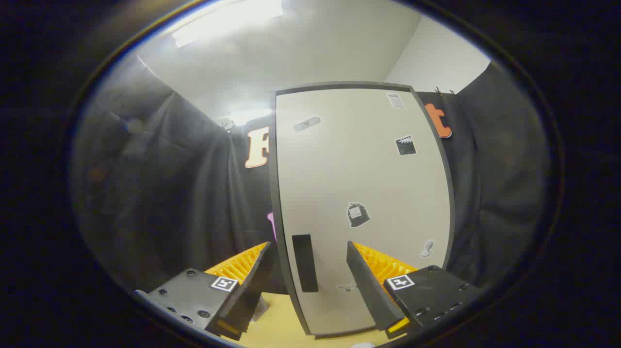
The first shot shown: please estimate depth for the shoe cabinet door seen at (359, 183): ~26.9 centimetres
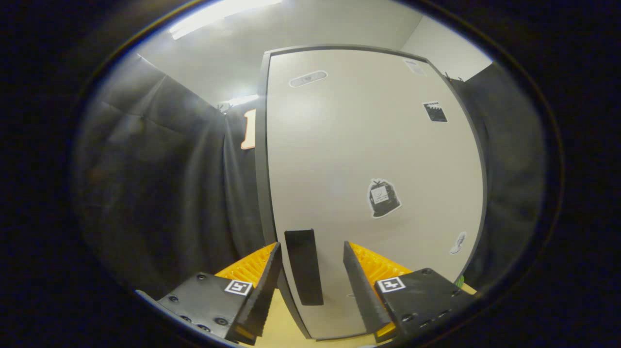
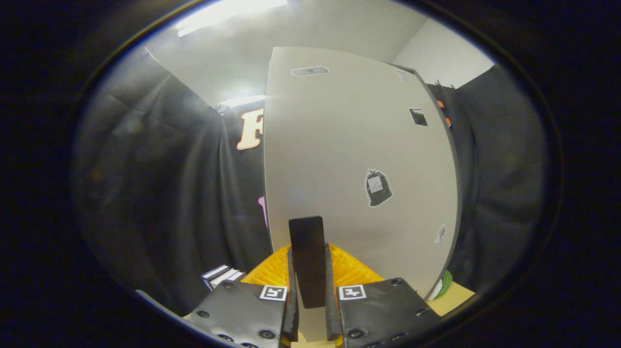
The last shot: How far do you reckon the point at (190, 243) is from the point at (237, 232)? ~29.6 centimetres
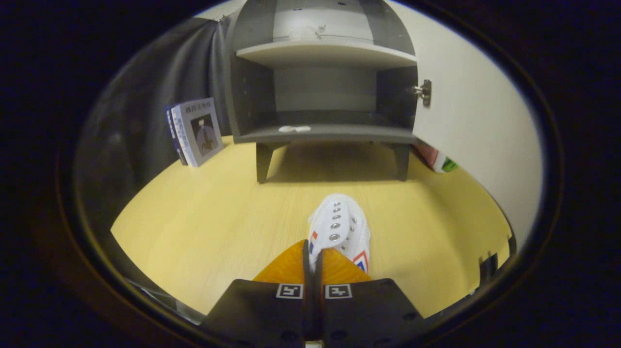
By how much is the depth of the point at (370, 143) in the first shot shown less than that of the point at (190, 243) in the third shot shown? 24.4 centimetres
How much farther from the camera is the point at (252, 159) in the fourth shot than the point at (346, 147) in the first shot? 14.0 centimetres
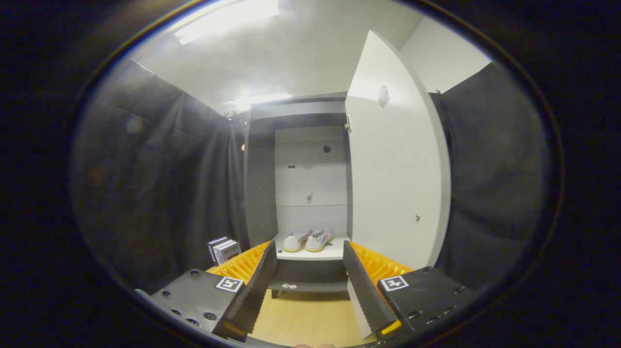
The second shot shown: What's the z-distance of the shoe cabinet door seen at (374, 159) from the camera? ~17.0 centimetres
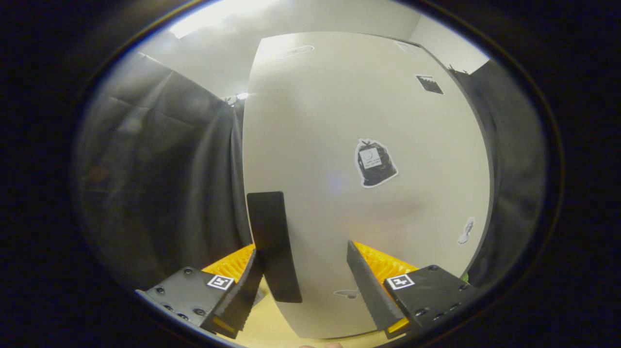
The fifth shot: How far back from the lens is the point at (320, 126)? ~76.7 centimetres
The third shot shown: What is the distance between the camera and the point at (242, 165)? ~80.5 centimetres
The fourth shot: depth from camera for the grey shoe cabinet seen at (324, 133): ~24.6 centimetres
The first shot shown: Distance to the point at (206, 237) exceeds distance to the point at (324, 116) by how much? ~34.2 centimetres
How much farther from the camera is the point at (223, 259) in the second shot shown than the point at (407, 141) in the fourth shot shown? 39.6 centimetres
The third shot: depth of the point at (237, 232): ~76.9 centimetres
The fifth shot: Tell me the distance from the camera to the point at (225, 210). ~101.2 centimetres
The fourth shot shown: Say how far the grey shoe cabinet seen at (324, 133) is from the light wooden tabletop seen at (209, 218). ~27.6 centimetres
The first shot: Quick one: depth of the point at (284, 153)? ~29.2 centimetres
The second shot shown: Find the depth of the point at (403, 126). ~16.7 centimetres
